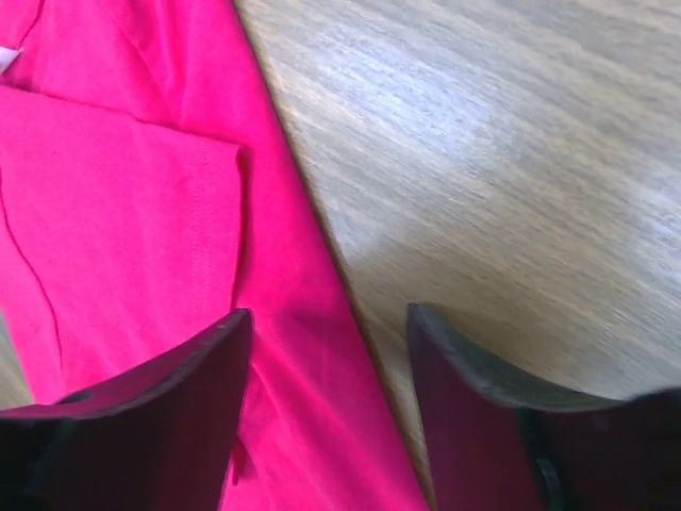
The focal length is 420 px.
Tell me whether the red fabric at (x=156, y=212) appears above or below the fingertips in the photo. above
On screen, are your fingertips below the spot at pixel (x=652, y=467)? no
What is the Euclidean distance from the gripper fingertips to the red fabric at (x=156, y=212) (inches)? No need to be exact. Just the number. 4
